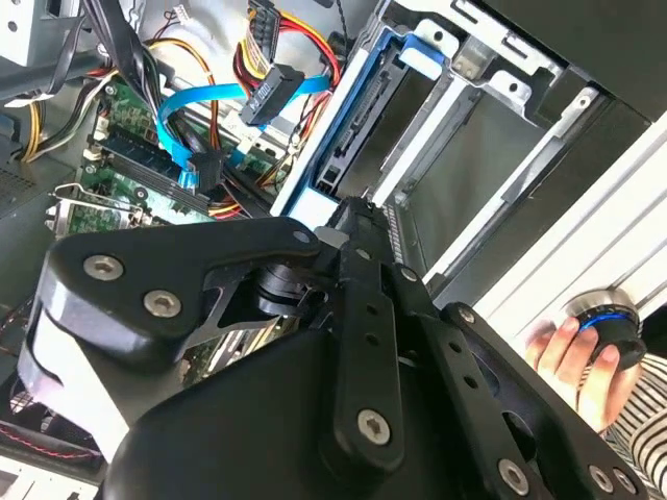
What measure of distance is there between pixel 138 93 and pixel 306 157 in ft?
0.410

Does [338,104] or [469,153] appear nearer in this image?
[338,104]

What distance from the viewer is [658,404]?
2.132ft

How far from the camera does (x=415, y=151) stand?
0.179 m

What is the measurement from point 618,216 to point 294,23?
0.329 metres

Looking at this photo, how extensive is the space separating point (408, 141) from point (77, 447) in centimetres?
32.4

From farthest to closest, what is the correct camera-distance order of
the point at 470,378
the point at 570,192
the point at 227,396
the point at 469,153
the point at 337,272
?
the point at 469,153
the point at 570,192
the point at 337,272
the point at 470,378
the point at 227,396

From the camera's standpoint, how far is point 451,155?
0.302 metres

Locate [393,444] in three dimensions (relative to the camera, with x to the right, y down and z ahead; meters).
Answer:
(0.009, 0.030, 0.062)

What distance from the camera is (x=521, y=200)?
0.554 feet

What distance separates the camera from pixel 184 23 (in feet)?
0.953

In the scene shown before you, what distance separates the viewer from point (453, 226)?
249mm

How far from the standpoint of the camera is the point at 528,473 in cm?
6.8

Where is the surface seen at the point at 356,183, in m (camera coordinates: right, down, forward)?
(0.012, -0.030, 0.191)

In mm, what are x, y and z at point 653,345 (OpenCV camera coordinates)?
(491, 148, 622)

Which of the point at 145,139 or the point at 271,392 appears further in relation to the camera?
the point at 145,139

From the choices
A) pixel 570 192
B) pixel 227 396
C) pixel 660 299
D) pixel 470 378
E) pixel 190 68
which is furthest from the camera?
pixel 660 299

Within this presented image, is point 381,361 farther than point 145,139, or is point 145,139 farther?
point 145,139

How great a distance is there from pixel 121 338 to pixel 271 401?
26mm

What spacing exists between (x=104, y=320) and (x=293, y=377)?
3.2 cm

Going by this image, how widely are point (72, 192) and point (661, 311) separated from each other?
0.776 meters

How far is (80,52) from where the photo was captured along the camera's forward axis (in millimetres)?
259

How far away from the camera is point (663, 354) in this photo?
630mm
